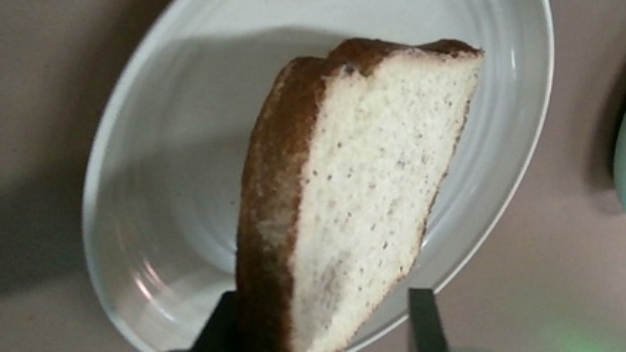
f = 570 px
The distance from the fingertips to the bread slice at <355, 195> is 43 millimeters.
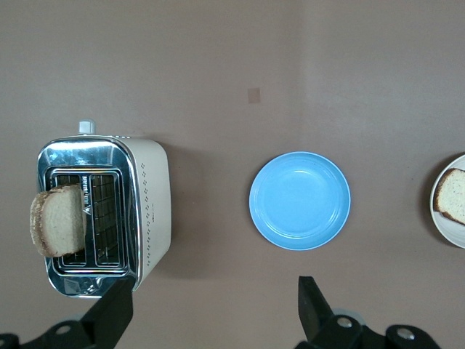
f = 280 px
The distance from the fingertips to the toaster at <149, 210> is 313 millimeters.
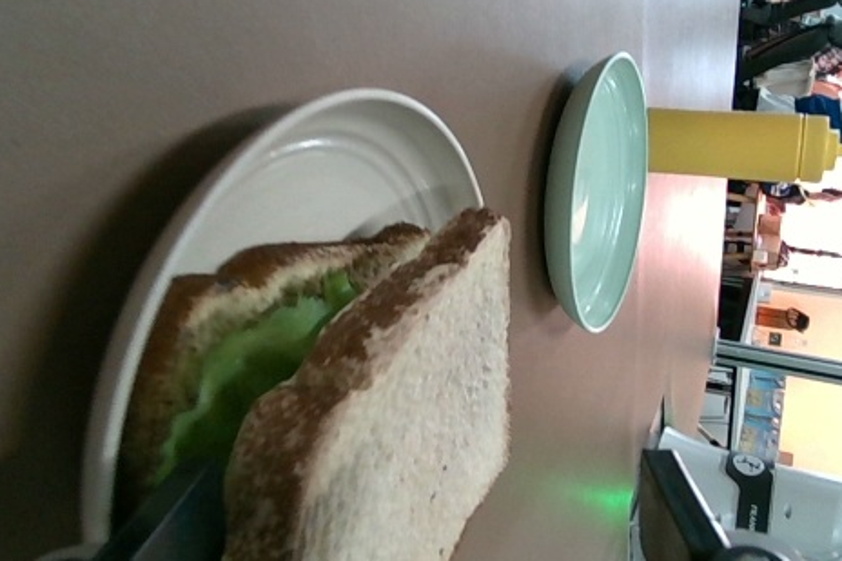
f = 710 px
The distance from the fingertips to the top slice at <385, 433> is 16 millimeters.
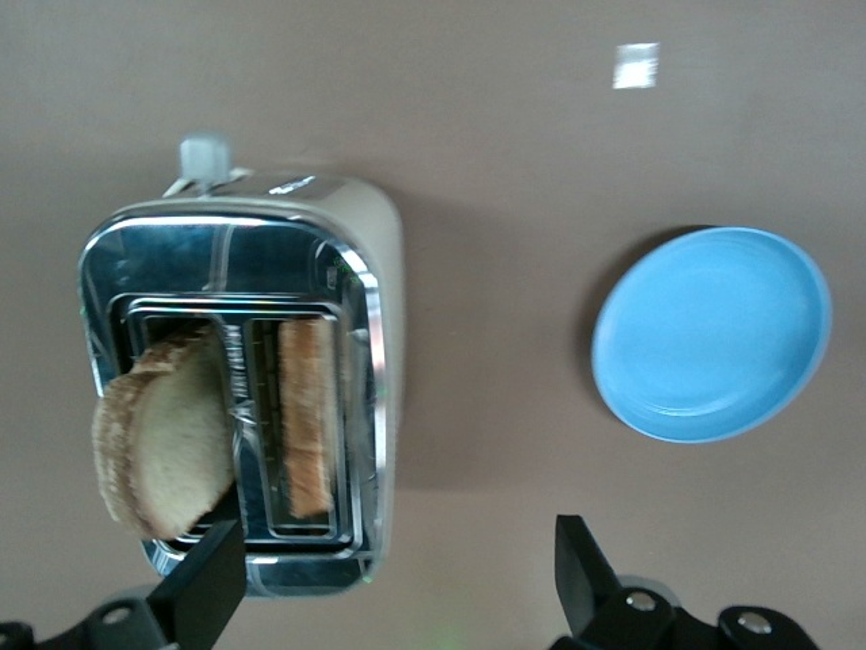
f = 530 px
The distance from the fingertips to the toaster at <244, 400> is 149 millimeters.
